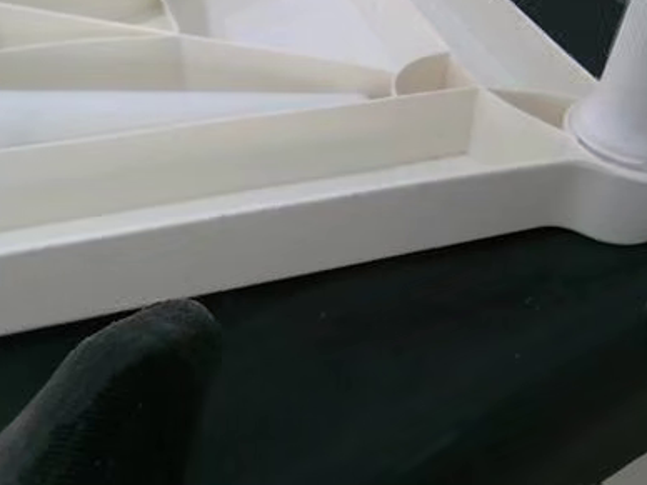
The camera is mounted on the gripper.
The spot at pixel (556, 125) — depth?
about 281 millimeters
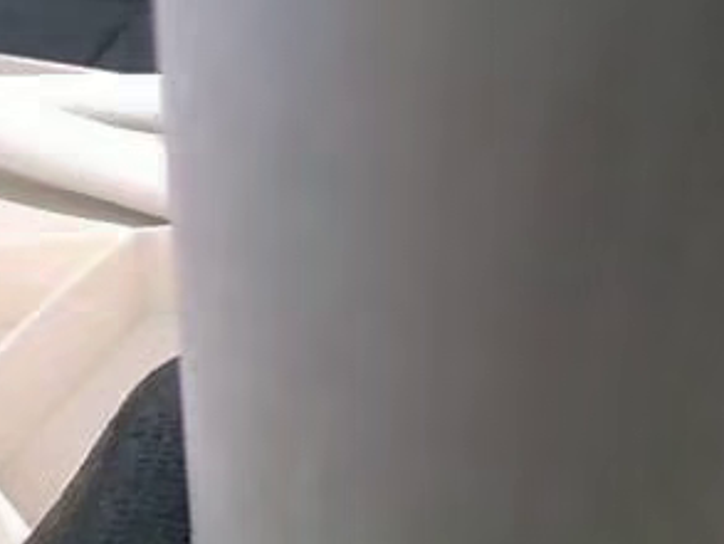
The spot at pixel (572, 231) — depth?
about 45 millimeters
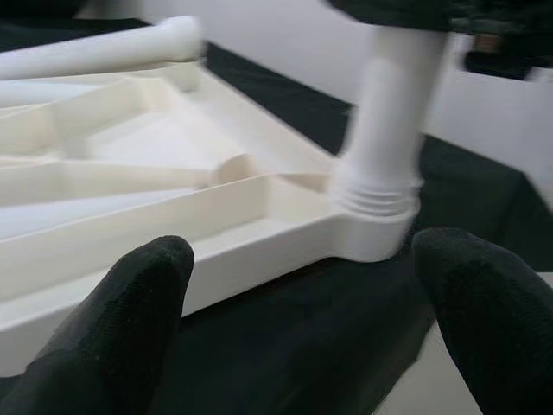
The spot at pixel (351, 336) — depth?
about 186 millimeters
